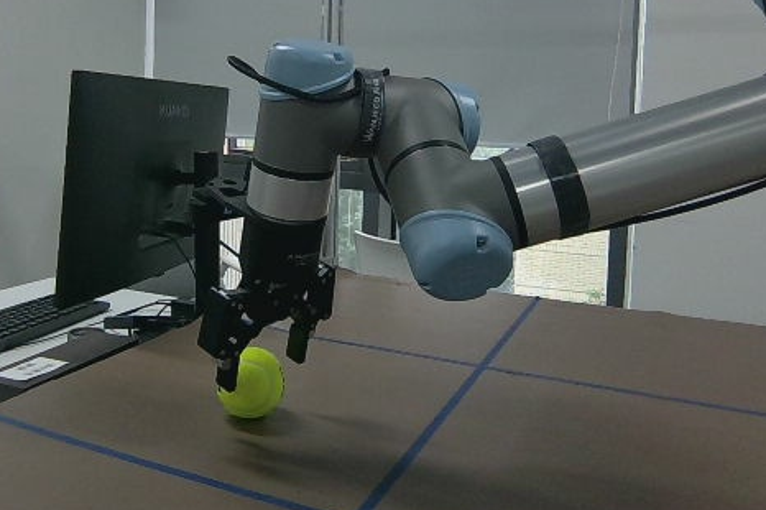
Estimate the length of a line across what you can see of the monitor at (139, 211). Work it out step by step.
True size ≈ 30.9 cm
Opposite edges: (134, 284), (150, 79)
Size in pixels = √((150 − 134)² + (284 − 79)²) = 206 px
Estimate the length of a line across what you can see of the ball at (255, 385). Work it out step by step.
True size ≈ 6.9 cm
Opposite edges: (235, 417), (275, 355)
Size in pixels = √((275 − 235)² + (417 − 355)²) = 74 px
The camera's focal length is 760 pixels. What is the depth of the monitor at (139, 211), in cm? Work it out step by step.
Depth = focal length × true size ÷ size in pixels = 760 × 30.9 ÷ 206 = 114.0 cm
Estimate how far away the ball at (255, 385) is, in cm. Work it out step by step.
Depth = focal length × true size ÷ size in pixels = 760 × 6.9 ÷ 74 = 70.9 cm
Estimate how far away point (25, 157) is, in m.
2.329
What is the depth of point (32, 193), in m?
2.366
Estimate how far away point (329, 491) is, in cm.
60.7
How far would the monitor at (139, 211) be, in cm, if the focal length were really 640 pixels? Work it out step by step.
Depth = focal length × true size ÷ size in pixels = 640 × 30.9 ÷ 206 = 96.0 cm
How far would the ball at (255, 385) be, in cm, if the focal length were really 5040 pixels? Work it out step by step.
Depth = focal length × true size ÷ size in pixels = 5040 × 6.9 ÷ 74 = 469.9 cm
